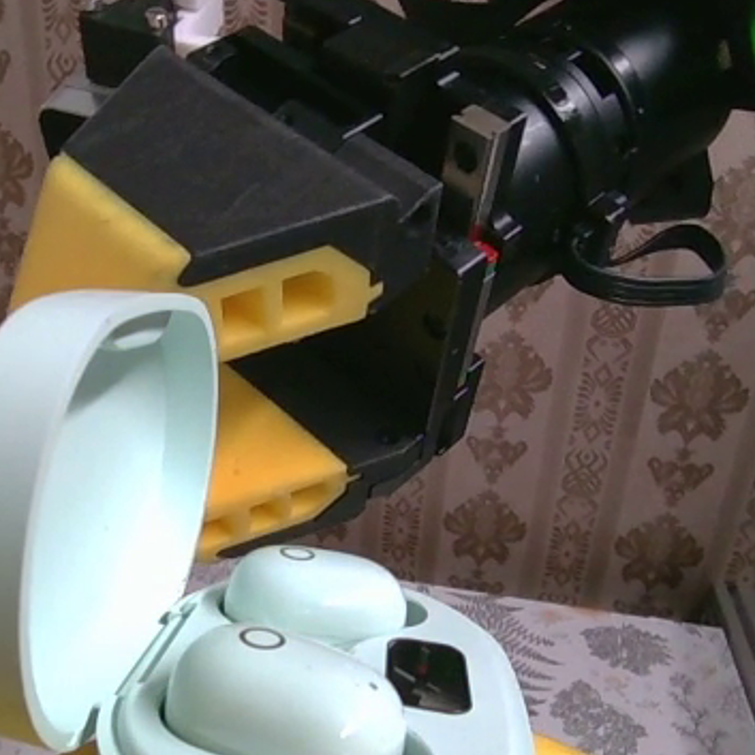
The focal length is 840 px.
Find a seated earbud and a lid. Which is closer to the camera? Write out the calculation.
Seated earbud: pixel (262, 696), depth ≈ 7.0 cm
Lid: pixel (67, 501), depth ≈ 9.3 cm
Comparison: 7.0 < 9.3
Closer to the camera: seated earbud
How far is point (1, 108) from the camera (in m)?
0.652
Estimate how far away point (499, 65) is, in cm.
18.8
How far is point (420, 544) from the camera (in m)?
0.729
